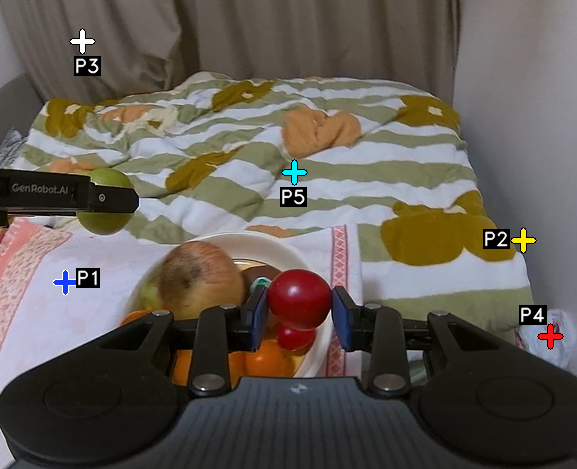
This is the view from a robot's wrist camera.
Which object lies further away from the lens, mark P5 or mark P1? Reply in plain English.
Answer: As for mark P5 and mark P1, the farther away is mark P5.
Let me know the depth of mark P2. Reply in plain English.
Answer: Mark P2 appears at a camera distance of 63.4 cm.
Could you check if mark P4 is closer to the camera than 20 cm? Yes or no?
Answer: no
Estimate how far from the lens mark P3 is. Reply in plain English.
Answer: The camera is separated from mark P3 by 98.0 cm.
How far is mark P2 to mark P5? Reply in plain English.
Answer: A string stretched from mark P2 to mark P5 would measure 63.1 cm.
